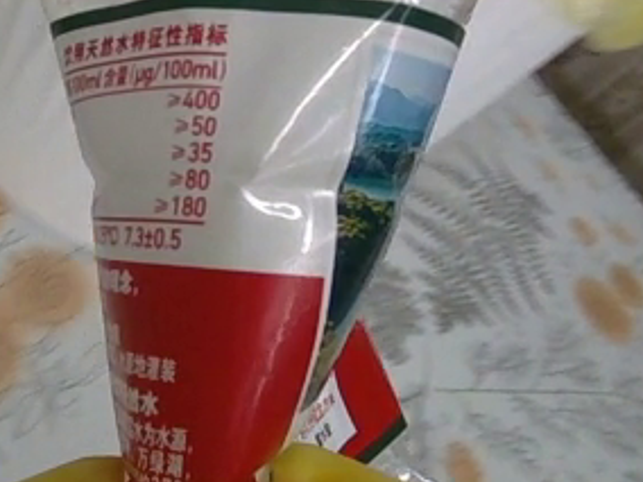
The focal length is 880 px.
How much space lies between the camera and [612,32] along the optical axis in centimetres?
24.3

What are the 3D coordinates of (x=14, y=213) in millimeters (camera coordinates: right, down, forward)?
(-111, -9, 308)

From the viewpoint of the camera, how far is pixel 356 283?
0.281 feet

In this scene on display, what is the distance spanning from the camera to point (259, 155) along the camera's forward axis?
0.08m

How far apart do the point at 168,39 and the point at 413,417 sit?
1.047 ft

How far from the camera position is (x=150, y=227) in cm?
7.9

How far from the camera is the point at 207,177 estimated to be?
77mm

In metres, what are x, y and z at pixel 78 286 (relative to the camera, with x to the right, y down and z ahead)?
(-0.087, 0.016, 0.309)

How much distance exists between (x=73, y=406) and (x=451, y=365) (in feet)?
0.62

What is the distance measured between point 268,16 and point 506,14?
17.2 centimetres

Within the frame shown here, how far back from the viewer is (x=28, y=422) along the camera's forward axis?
0.886 ft

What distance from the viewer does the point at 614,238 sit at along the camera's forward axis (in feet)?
1.88

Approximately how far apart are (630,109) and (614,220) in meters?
0.13

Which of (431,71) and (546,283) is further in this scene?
(546,283)

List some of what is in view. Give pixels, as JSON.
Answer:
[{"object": "clear bottle", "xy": [259, 80]}]

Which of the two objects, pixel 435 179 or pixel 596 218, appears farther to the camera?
pixel 596 218

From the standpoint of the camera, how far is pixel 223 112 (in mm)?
77
